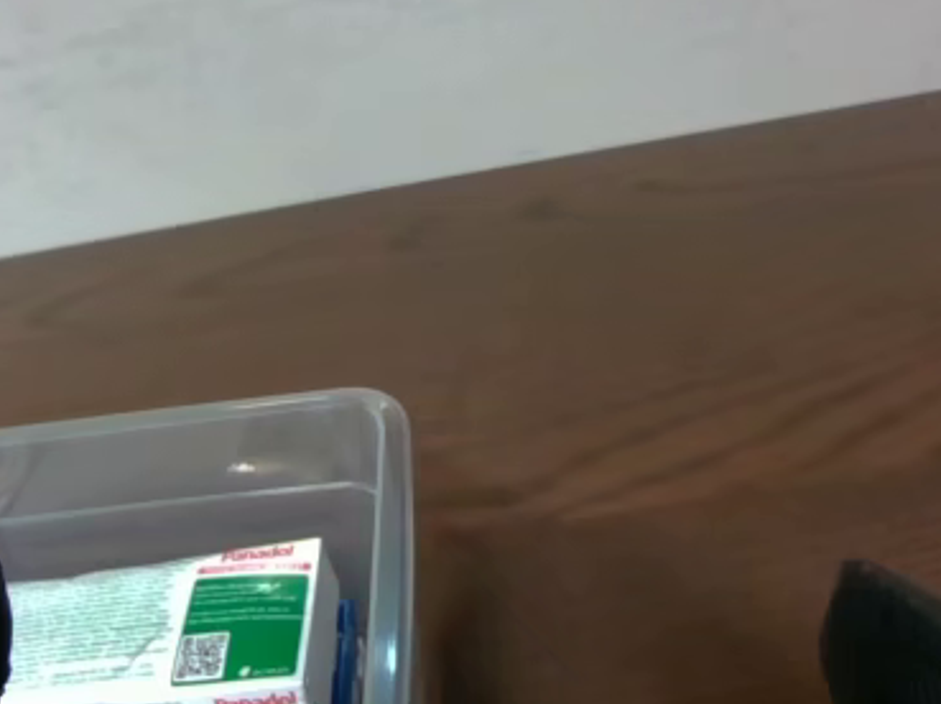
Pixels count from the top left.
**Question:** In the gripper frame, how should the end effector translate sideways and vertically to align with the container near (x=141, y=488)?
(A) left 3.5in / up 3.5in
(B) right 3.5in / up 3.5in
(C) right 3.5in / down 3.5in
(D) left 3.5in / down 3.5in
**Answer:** (D)

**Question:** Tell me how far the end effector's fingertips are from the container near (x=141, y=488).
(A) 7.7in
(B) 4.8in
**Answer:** (A)

